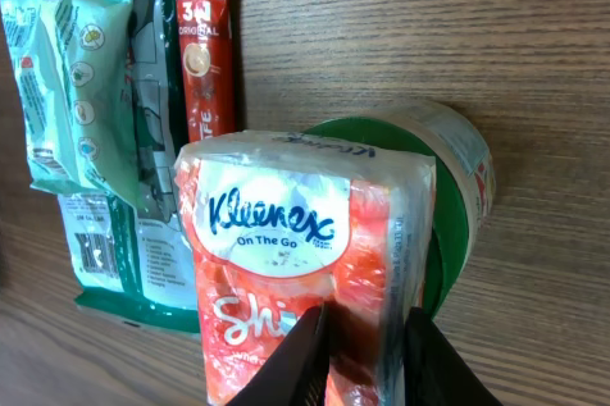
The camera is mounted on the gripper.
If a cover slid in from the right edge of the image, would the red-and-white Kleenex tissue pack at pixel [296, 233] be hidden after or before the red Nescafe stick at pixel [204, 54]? before
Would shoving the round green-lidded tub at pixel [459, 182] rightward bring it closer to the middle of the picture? no
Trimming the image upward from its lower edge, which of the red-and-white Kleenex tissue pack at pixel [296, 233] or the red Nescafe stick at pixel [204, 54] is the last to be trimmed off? the red Nescafe stick
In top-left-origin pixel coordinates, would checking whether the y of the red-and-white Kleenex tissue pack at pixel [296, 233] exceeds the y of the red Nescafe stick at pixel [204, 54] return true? yes
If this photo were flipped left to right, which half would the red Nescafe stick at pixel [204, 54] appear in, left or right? right
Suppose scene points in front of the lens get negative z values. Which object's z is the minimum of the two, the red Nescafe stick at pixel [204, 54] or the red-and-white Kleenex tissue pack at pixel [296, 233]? the red Nescafe stick
